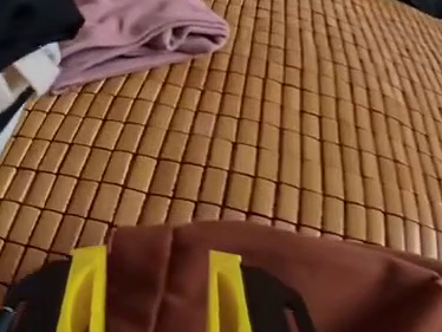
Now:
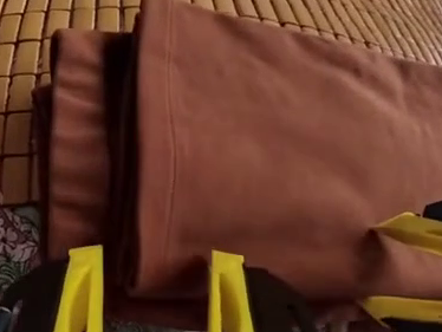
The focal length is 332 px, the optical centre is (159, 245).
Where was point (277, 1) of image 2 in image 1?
out of view
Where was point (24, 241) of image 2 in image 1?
out of view
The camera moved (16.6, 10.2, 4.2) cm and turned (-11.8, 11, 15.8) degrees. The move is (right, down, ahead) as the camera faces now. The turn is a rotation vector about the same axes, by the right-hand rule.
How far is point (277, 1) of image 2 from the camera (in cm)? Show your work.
In image 1: out of view, so can't triangulate
Depth by eye: about 37.3 cm
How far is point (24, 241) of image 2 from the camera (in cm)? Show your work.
In image 1: out of view, so can't triangulate
Depth by eye: about 28.0 cm
